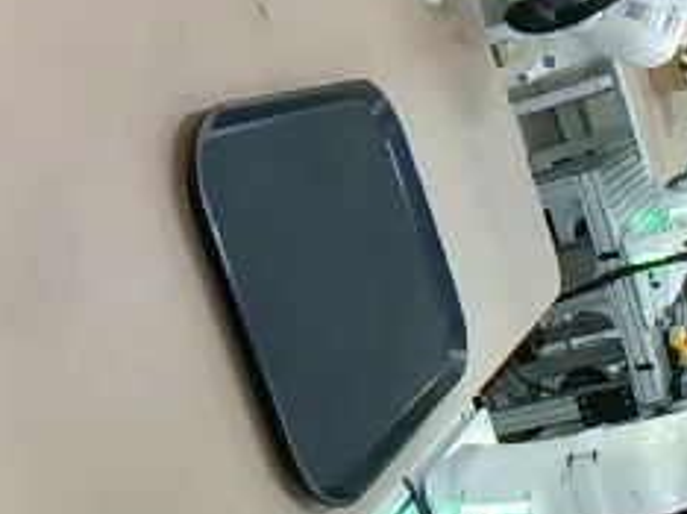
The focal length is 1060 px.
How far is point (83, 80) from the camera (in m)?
0.538
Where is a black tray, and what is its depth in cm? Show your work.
Position in the image: (318, 224)
Edges: (274, 97), (393, 454)
Size in the image = sqrt((393 - 274)^2 + (454 - 97)^2) = 376 px
True size ≈ 26.5 cm
Distance from the camera = focal length * true size / size in the image = 1060 * 26.5 / 376 = 74.7 cm
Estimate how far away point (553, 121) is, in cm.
312.5
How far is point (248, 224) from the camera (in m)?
0.650
